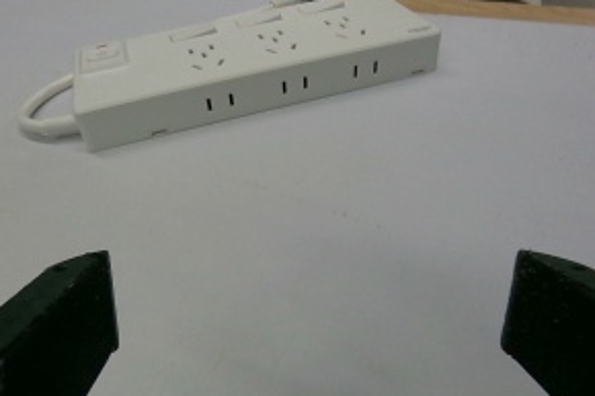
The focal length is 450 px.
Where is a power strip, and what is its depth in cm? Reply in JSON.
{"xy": [292, 52], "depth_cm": 25.2}
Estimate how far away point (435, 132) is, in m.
0.230
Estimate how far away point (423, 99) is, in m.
0.253
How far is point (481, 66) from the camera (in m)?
0.275
